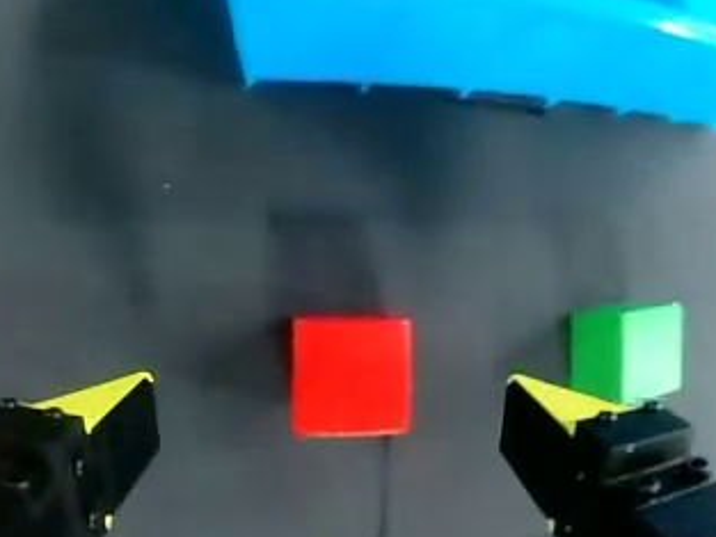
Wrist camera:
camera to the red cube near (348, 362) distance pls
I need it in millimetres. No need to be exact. 113
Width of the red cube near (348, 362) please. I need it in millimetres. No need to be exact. 29
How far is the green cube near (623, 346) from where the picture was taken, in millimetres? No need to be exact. 119
